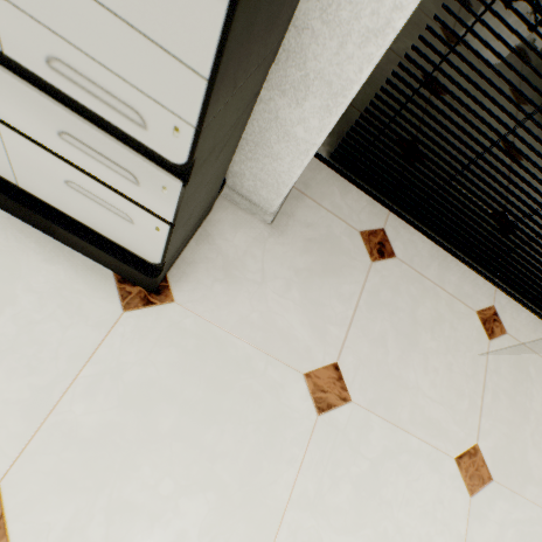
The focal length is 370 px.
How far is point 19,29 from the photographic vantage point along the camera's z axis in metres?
0.67

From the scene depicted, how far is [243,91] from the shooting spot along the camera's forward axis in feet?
2.65

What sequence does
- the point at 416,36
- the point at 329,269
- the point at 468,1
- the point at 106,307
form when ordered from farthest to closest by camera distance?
the point at 468,1 > the point at 416,36 > the point at 329,269 > the point at 106,307

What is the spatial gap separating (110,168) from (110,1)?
1.20 ft

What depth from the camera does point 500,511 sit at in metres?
1.41

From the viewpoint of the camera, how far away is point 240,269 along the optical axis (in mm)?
1440

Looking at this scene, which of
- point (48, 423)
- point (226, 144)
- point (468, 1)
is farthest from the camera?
point (468, 1)

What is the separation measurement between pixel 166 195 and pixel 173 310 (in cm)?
53

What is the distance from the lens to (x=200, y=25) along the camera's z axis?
1.73 feet

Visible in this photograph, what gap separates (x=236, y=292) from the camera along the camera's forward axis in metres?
1.39

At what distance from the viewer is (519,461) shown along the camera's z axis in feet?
5.07

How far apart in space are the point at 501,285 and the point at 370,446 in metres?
1.27

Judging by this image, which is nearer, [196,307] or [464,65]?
[196,307]

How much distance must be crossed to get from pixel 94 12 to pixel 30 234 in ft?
2.78

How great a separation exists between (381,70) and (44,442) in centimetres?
252

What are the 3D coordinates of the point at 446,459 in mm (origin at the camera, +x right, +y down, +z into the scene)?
(720, 775, 1420)

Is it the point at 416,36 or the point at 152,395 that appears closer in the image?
the point at 152,395

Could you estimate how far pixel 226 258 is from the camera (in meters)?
1.44

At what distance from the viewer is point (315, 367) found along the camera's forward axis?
138 cm

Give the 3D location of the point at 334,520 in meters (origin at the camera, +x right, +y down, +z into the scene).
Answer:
(0.21, 0.84, 1.18)

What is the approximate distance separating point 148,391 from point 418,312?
120 cm

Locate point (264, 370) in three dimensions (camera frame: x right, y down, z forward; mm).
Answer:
(-19, 359, 1308)

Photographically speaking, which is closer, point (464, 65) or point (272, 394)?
point (272, 394)
